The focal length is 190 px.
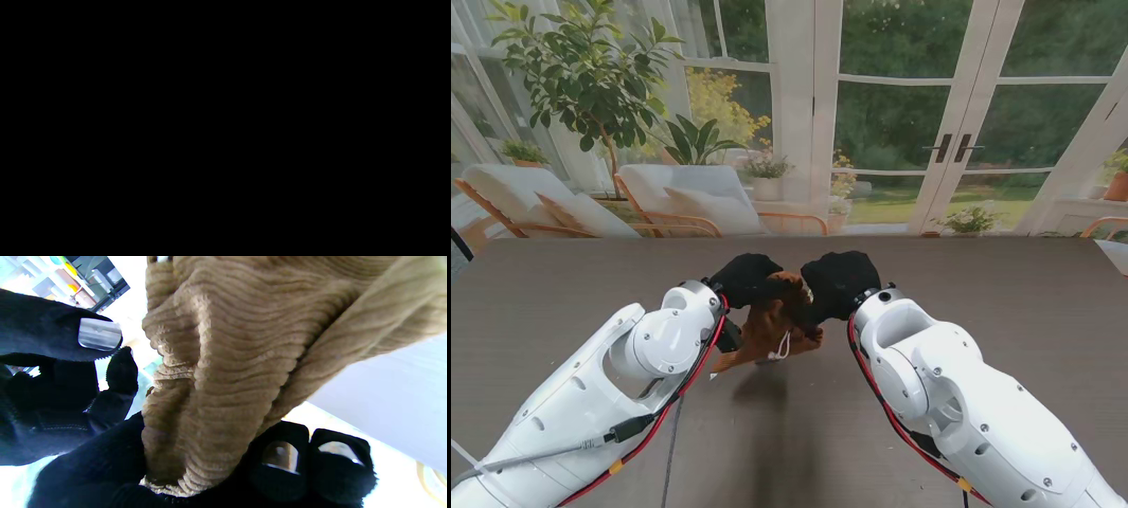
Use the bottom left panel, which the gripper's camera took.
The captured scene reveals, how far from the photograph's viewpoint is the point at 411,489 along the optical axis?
0.335 m

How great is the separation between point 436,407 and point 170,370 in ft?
1.137

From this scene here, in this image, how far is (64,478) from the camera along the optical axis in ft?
0.219

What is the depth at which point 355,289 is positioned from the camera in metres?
0.072

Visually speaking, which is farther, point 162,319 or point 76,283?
point 76,283

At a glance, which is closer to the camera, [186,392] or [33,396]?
[186,392]

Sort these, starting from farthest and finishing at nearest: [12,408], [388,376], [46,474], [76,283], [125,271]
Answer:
[76,283] > [125,271] > [388,376] > [12,408] > [46,474]

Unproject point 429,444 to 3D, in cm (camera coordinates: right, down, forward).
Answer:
(33.9, 8.7, 30.0)

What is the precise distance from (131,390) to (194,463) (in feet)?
0.225

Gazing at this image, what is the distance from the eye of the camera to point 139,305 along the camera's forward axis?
0.834 m

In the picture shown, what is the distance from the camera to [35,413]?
0.322 feet

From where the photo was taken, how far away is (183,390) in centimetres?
8.3

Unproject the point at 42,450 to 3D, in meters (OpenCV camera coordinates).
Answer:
(-0.093, 0.032, 0.100)

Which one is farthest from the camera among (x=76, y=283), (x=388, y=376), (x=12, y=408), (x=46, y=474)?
(x=76, y=283)

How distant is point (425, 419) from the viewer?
0.888 feet

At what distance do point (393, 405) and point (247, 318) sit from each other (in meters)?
0.345

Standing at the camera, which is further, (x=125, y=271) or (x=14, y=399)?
(x=125, y=271)

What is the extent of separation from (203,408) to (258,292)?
0.163ft

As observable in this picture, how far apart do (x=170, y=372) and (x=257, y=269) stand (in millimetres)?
53

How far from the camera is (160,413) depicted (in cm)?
8.3

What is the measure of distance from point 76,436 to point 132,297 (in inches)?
33.52

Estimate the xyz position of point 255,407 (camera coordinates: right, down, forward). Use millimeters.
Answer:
(15, 7, 78)

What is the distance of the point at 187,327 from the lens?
77 millimetres
